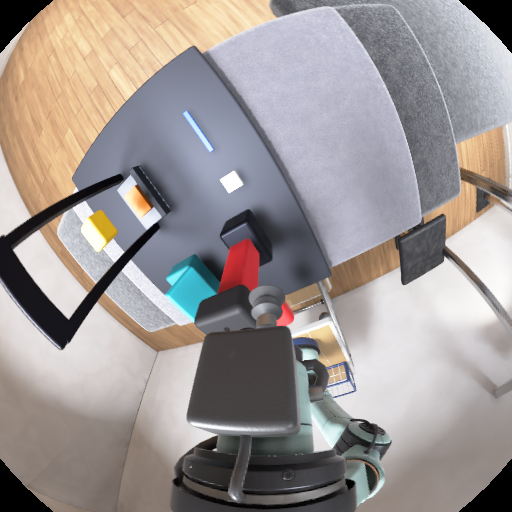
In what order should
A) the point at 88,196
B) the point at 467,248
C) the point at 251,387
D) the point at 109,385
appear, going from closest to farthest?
the point at 251,387, the point at 88,196, the point at 467,248, the point at 109,385

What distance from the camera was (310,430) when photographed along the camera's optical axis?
53 millimetres

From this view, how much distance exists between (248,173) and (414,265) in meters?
1.269

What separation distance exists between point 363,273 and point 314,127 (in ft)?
5.427

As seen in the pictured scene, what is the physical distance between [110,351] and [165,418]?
1.243 m

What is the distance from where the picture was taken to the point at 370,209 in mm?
572

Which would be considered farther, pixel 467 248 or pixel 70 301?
pixel 70 301

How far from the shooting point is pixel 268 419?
3.7 cm

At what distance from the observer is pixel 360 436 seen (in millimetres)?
196

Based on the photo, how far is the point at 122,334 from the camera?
2.382 metres

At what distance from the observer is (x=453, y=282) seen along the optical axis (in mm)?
1131

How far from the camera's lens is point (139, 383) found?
2188 millimetres

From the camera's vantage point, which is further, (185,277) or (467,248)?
(467,248)

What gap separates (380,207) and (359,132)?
26.2 cm

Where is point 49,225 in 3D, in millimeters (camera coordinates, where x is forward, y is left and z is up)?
(1526, 2703, 399)

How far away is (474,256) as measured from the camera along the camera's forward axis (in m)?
1.080

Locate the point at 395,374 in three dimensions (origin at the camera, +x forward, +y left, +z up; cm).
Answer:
(99.8, -102.1, -86.8)

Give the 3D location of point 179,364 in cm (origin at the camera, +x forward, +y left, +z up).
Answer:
(231.0, 106.6, -151.2)

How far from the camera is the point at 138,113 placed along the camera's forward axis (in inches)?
15.36

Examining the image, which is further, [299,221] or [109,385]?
[109,385]

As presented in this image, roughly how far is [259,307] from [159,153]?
55.1cm

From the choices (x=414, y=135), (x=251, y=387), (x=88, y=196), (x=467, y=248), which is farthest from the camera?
(x=467, y=248)

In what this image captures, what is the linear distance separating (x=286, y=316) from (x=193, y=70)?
0.709 meters
